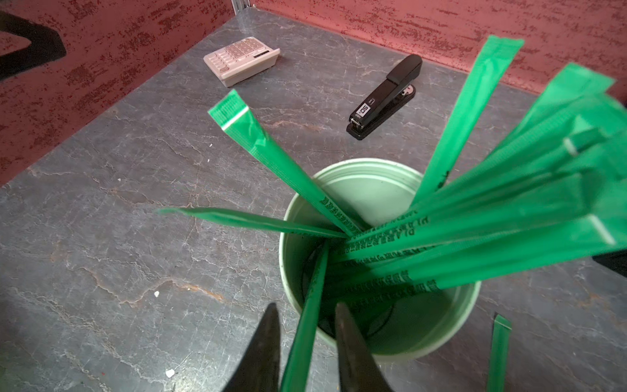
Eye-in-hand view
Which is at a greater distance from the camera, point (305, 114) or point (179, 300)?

Point (305, 114).

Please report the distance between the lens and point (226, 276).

10.5 in.

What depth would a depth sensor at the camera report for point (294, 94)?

16.1 in.

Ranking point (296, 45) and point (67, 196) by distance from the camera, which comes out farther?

Point (296, 45).

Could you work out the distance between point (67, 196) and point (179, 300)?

9.9 in.

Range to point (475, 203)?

3.7 in.

